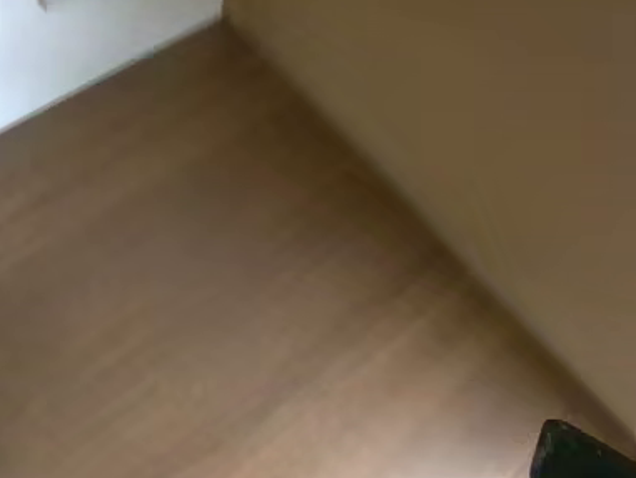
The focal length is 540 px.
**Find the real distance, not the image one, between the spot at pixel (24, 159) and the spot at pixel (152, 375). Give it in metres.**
0.277 m

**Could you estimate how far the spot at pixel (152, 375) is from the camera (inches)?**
19.7 in

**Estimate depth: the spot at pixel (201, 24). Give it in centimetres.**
67.7 cm

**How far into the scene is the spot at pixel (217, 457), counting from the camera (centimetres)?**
48.5 cm

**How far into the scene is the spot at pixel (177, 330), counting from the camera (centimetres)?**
52.2 cm

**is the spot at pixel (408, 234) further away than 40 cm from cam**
yep

